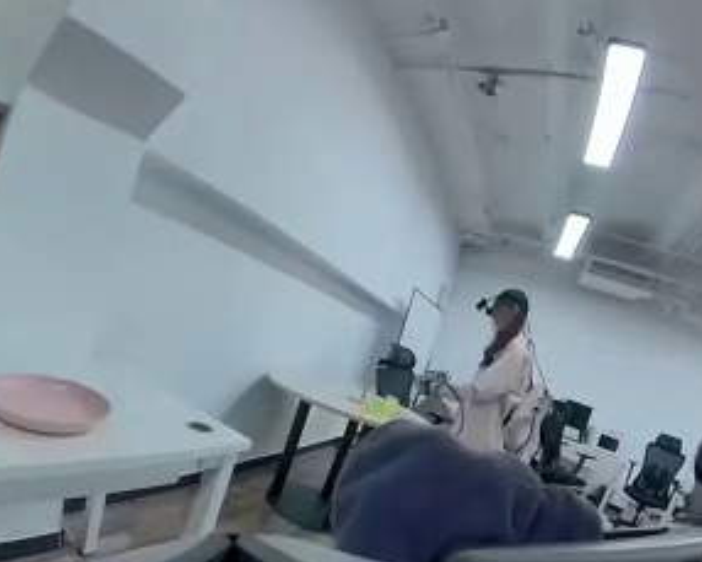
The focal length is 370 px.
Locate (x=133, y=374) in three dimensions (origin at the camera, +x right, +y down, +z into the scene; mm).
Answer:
(-644, 269, 952)

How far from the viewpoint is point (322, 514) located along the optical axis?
1.92 metres

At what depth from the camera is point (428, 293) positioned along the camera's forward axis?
476.9 centimetres

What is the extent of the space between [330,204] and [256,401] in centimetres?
127.5

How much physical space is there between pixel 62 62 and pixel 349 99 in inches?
72.23

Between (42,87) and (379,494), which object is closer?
(379,494)

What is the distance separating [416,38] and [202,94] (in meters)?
1.87

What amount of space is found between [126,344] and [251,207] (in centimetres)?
81.2

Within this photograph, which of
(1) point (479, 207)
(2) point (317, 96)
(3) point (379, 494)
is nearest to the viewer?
(3) point (379, 494)

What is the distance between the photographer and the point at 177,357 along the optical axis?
1522 mm

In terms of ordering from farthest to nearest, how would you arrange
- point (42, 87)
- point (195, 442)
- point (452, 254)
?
point (452, 254) > point (42, 87) > point (195, 442)

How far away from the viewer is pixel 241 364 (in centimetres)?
196.1

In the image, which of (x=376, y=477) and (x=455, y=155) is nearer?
(x=376, y=477)

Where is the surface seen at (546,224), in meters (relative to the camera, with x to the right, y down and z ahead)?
(2.510, -0.767, 4.898)

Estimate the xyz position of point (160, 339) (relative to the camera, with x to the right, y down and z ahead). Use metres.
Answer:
(-0.802, 0.235, 1.421)

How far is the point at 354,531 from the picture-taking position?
0.11m

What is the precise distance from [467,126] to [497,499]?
3.82 metres

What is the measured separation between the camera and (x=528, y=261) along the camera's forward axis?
5.69m

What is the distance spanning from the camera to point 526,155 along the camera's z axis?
3745 millimetres

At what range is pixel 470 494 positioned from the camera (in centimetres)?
11.8

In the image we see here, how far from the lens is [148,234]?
1306 millimetres

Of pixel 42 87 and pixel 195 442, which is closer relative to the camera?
pixel 195 442

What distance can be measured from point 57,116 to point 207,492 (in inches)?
41.97
